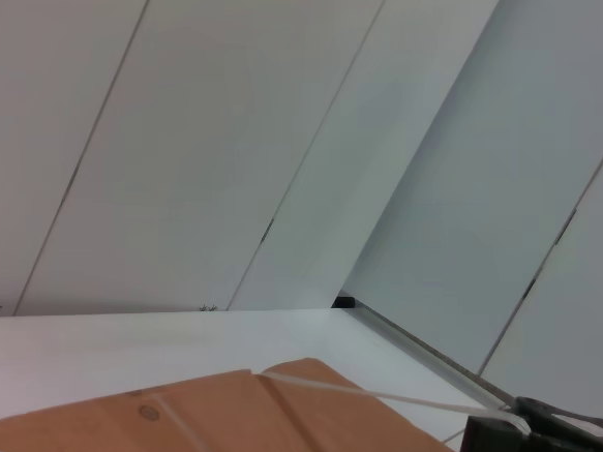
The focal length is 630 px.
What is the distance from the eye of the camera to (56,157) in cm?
60.6

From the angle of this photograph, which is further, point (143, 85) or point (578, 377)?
point (578, 377)

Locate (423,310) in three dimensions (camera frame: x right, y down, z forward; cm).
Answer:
(22.6, 15.8, 117.7)

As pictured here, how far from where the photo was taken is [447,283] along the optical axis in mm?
1158

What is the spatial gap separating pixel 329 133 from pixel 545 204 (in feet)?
1.37

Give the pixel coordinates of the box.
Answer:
(218, 427)

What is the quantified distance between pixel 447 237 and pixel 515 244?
0.389 ft

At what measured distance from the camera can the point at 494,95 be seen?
1136mm

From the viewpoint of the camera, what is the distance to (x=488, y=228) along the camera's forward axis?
44.37 inches

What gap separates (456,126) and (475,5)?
208 mm

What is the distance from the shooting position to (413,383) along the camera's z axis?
0.99 metres

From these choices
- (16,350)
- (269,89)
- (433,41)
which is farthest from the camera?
(433,41)

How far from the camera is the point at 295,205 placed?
0.94 metres

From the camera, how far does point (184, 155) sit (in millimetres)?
726

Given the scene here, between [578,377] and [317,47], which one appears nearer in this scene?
[317,47]

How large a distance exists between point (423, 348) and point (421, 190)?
296mm

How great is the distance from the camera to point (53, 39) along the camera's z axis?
1.824 feet

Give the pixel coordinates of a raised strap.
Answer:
[395, 399]

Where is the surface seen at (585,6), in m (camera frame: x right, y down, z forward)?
(0.469, -0.363, 1.070)
